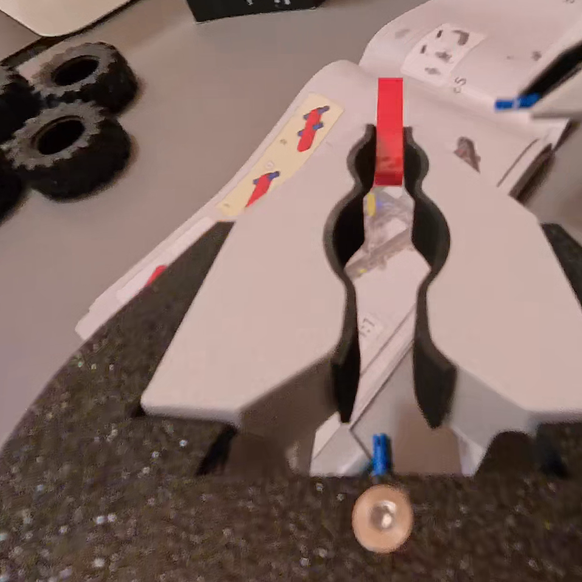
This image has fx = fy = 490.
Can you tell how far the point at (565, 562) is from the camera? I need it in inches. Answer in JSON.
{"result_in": 2}
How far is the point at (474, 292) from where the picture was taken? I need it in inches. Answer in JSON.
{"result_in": 3}
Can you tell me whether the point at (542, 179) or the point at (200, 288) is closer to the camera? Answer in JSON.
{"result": "point at (200, 288)"}
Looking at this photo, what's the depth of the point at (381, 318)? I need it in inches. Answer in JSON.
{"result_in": 8}
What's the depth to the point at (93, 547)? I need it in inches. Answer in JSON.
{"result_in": 2}
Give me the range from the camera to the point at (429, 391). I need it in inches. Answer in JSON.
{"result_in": 3}
